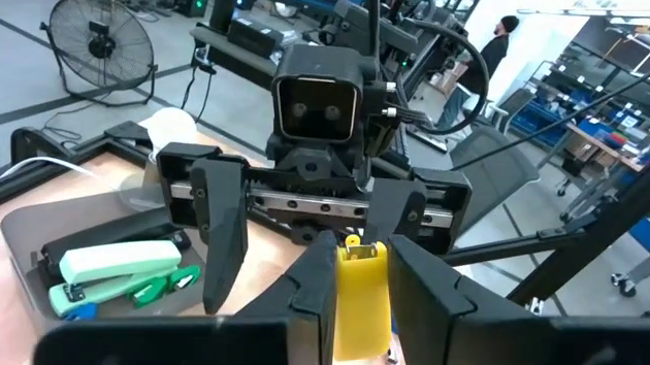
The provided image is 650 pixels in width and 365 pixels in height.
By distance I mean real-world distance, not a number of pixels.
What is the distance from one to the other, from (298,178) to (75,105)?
91.95 inches

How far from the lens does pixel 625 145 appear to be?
3.839m

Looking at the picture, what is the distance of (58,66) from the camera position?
84.77 inches

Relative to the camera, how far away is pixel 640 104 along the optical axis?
4309mm

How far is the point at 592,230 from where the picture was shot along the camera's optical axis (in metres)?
0.457

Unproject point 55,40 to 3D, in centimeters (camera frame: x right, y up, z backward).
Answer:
(-157.2, 82.7, -195.4)

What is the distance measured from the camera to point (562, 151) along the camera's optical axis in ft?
15.851

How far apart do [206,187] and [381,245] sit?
0.115 metres

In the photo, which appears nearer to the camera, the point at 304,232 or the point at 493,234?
the point at 304,232

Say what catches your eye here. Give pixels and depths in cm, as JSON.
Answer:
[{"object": "grey tray", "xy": [26, 229], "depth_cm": 31.4}, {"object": "green stapler", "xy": [118, 267], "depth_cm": 33.5}]

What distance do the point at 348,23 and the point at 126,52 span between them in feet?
7.444

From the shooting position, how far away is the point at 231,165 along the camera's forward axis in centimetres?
18.5

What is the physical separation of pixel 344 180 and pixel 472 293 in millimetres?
139

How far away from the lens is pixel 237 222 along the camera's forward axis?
174mm

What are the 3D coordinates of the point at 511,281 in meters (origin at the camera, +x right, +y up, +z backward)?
(1.422, -0.760, -2.508)

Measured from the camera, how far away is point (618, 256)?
12.370ft

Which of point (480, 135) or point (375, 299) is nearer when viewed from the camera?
point (375, 299)

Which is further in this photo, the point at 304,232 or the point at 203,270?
the point at 203,270
